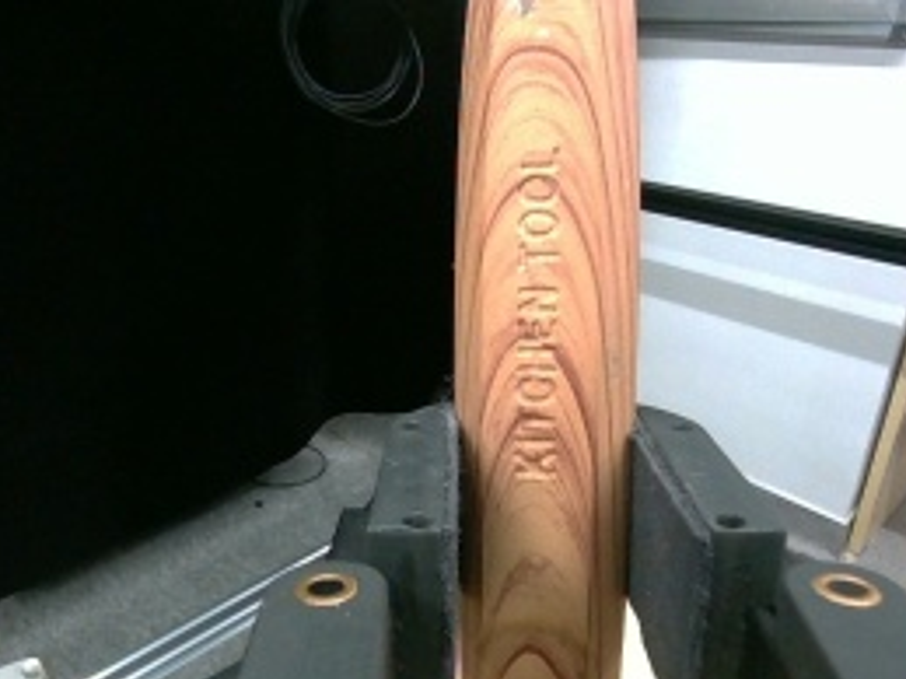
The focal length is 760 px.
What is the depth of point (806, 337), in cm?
137.9
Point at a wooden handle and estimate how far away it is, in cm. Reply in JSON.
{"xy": [550, 183], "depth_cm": 9.2}
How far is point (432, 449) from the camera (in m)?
0.093
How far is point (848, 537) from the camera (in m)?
1.462
